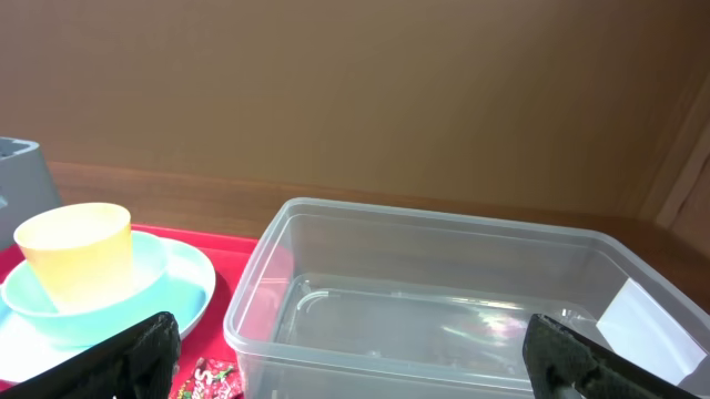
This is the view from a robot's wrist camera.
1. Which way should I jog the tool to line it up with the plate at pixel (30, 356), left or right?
Pretty sure it's left.
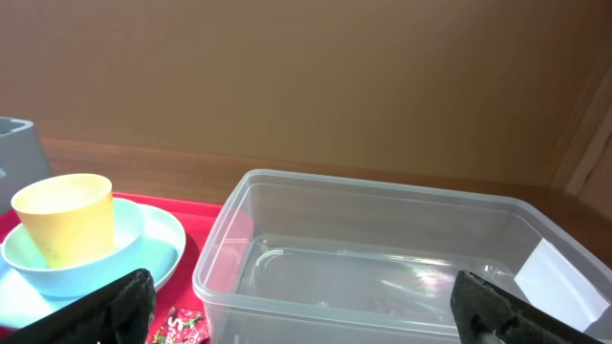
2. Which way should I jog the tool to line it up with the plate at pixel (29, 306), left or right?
Pretty sure it's left.
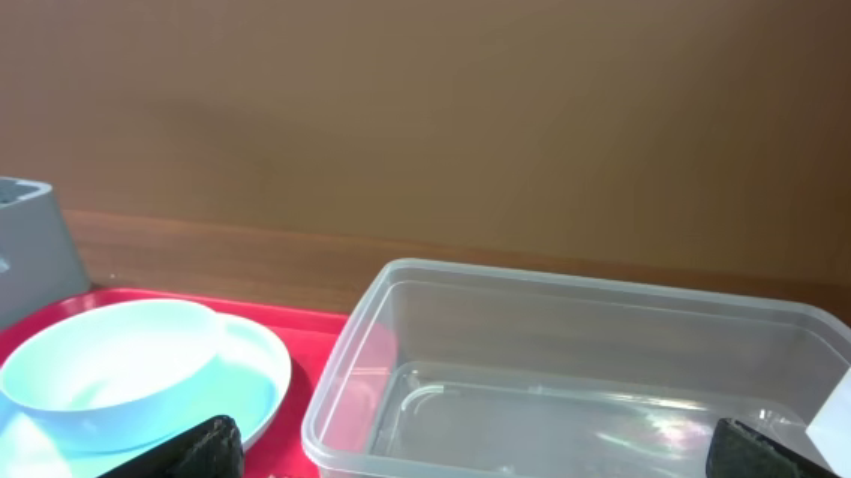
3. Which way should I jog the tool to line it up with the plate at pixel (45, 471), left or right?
Pretty sure it's left.
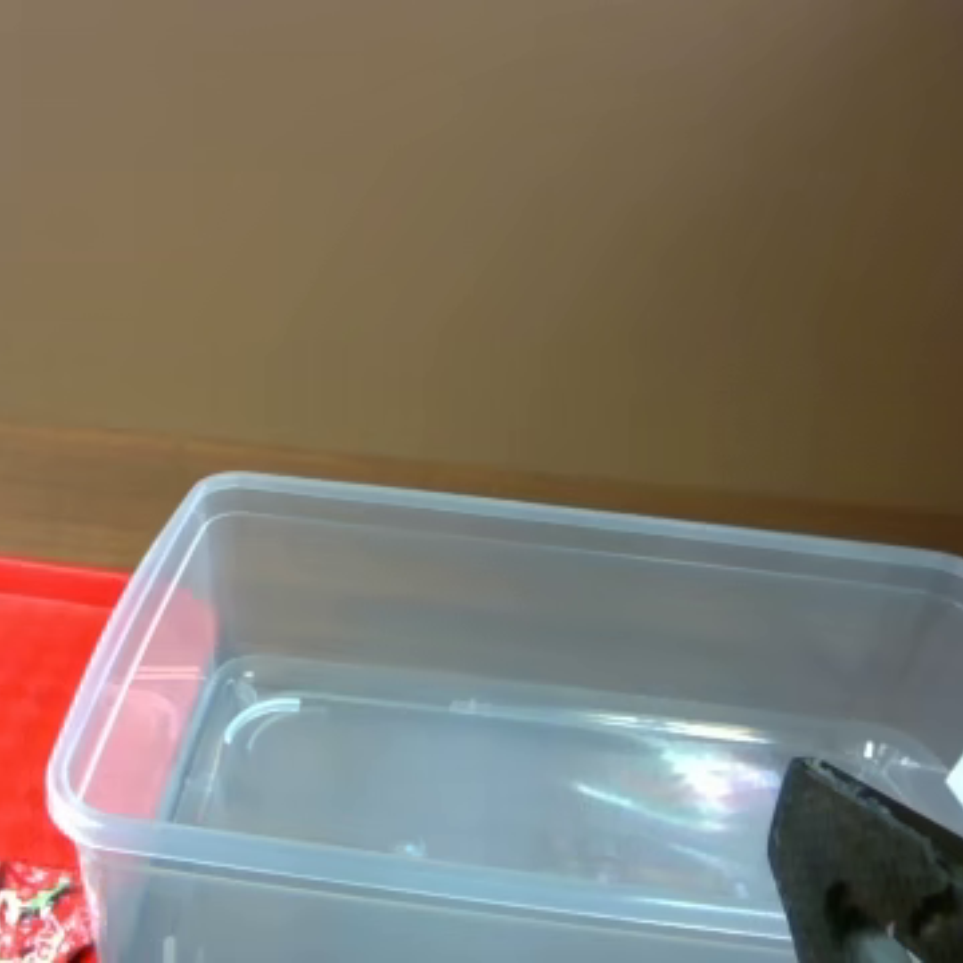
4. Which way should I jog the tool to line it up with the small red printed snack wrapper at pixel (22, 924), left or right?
Pretty sure it's left.
